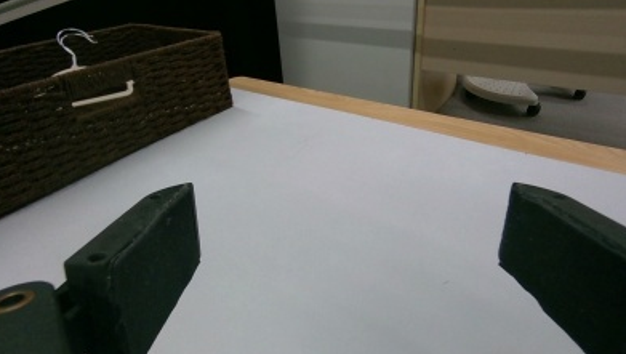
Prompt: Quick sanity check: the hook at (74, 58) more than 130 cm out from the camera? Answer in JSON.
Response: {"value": false}

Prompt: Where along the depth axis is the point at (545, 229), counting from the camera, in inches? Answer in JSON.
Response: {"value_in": 3.2}

